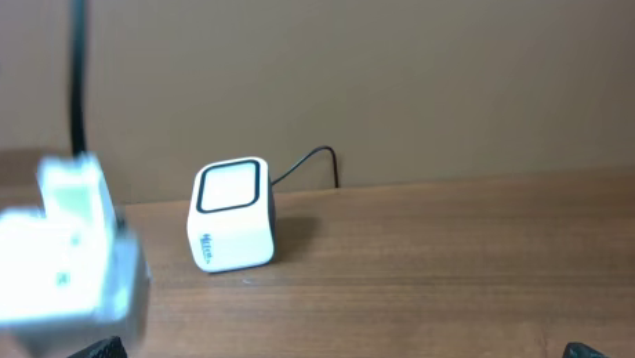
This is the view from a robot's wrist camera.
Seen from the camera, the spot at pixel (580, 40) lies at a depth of 0.501 metres.
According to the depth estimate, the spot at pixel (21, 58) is 0.666 metres from the camera.
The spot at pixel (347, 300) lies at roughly 0.408 metres from the camera.
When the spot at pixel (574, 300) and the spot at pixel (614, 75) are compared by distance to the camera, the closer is the spot at pixel (574, 300).
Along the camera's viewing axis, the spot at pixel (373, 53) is 0.558 metres out.
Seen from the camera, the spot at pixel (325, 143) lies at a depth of 0.624 metres.
